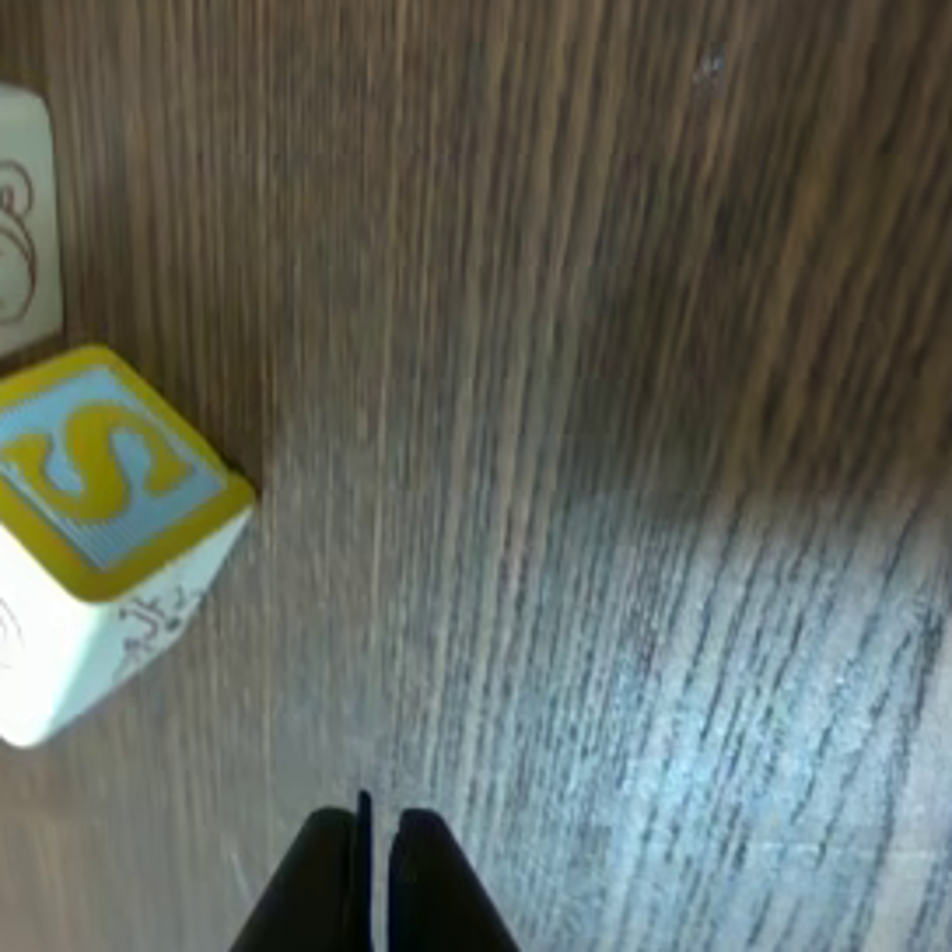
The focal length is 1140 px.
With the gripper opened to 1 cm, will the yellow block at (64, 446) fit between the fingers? nope
